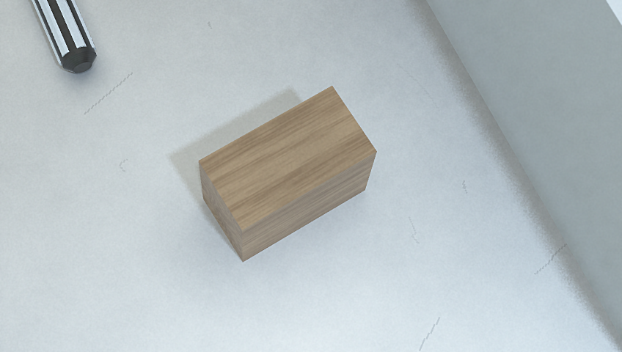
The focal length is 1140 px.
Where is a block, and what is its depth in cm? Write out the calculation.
Position in the image: (287, 172)
Edges: (213, 215), (361, 128)
Apparent size = √((361 − 213)² + (215 − 128)²) = 172 px
Actual size ≈ 6.2 cm
Distance from the camera = focal length × actual size ÷ apparent size = 1140 × 6.2 ÷ 172 = 41.1 cm
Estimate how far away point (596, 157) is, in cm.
36.5
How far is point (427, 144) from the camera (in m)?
0.43
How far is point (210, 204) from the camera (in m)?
0.41
